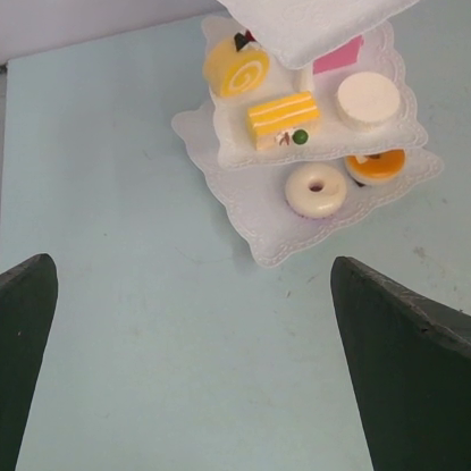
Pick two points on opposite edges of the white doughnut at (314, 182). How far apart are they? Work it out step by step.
Actual size ≈ 6.8 cm
Edges: (285, 190), (346, 190)
Size in pixels = 346 - 285 = 61 px
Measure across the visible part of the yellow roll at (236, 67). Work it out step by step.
Actual size ≈ 5.3 cm
Edges: (223, 41), (248, 90)
Size in pixels = sqrt((248 - 223)^2 + (90 - 41)^2) = 55 px
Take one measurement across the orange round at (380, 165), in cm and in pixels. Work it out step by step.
Actual size ≈ 6.0 cm
Edges: (351, 169), (404, 162)
Size in pixels = sqrt((404 - 351)^2 + (169 - 162)^2) = 53 px
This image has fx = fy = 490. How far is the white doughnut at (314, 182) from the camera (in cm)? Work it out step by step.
Distance = focal length * actual size / size in pixels = 490 * 6.8 / 61 = 54.6 cm
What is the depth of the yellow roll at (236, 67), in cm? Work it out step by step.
Distance = focal length * actual size / size in pixels = 490 * 5.3 / 55 = 47.2 cm
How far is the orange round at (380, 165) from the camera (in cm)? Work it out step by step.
Distance = focal length * actual size / size in pixels = 490 * 6.0 / 53 = 55.5 cm
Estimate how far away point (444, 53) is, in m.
0.644
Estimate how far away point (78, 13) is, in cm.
71.7
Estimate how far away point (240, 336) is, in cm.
53.0
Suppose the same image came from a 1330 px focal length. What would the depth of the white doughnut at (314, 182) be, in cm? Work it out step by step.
Distance = focal length * actual size / size in pixels = 1330 * 6.8 / 61 = 148.3 cm
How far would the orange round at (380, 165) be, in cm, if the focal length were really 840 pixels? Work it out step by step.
Distance = focal length * actual size / size in pixels = 840 * 6.0 / 53 = 95.1 cm
